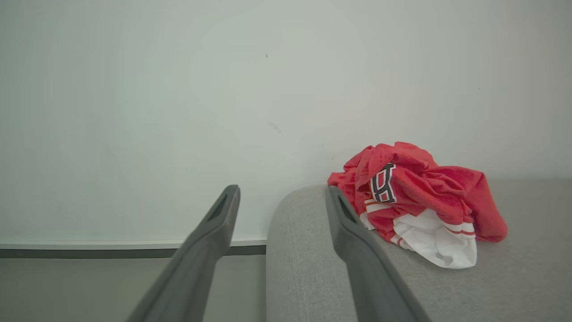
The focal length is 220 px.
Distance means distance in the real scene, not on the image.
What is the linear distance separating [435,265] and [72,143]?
31.09 inches

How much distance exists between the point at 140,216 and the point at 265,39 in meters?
0.588

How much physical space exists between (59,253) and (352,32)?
1.065 metres

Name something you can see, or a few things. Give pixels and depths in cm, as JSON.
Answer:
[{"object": "big grey woven-fabric sofa", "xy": [514, 277], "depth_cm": 23.3}]

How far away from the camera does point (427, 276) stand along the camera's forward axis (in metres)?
0.247

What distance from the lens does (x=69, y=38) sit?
0.428 m

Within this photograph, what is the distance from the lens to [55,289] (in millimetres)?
579

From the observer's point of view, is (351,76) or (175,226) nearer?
(351,76)

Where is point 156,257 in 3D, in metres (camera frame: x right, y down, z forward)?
(-0.421, 0.257, 0.704)

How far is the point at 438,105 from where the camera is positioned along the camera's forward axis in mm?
550

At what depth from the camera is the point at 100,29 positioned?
42.7 cm

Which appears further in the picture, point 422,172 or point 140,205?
point 140,205

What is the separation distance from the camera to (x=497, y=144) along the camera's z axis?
2.009 ft

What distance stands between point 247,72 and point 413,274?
484 millimetres

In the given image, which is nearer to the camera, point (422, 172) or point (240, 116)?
point (422, 172)

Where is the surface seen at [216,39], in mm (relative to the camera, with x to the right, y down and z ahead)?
(-145, -295, 455)

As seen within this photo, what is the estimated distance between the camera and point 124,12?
41.8 centimetres

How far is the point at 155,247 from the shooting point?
678mm
